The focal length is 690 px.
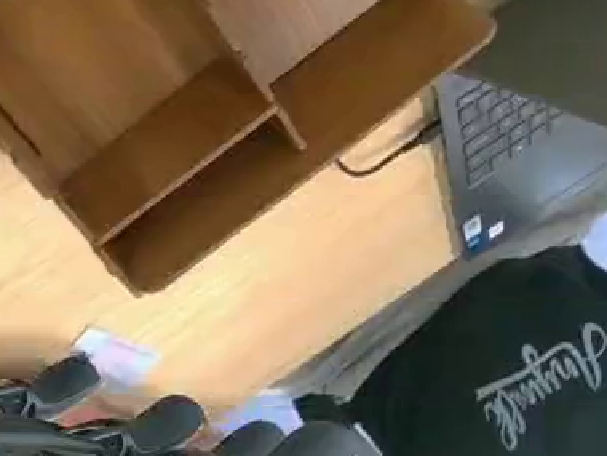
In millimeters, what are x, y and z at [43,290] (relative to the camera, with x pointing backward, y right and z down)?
(-430, -169, 41)

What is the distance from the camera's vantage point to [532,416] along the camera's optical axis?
0.768 metres

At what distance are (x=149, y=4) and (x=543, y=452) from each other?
626 mm

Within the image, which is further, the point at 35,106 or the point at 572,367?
the point at 572,367

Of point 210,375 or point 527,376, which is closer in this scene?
point 210,375

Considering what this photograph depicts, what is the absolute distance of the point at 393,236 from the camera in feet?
1.906

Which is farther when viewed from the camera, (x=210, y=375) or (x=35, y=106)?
(x=210, y=375)

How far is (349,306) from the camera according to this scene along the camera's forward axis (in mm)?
611

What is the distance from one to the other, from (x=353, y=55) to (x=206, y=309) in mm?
256

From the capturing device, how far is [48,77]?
0.298m

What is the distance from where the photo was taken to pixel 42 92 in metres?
0.299

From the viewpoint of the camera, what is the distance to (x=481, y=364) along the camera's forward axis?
2.753 ft

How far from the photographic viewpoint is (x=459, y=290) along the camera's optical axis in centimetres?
94.0

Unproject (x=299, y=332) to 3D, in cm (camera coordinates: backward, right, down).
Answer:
(-59.9, -0.5, 8.9)

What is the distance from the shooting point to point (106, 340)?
0.484 m

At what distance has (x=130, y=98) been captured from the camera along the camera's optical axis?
0.314 metres

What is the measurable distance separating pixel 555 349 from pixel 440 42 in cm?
58.3

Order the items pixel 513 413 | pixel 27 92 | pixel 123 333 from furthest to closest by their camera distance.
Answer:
pixel 513 413
pixel 123 333
pixel 27 92

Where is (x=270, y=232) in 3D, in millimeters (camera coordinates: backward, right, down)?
(-505, -25, 4)

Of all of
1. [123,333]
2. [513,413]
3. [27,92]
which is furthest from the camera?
[513,413]

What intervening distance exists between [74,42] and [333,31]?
0.122 m

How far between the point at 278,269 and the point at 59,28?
28.4 cm

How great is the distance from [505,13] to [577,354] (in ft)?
1.463
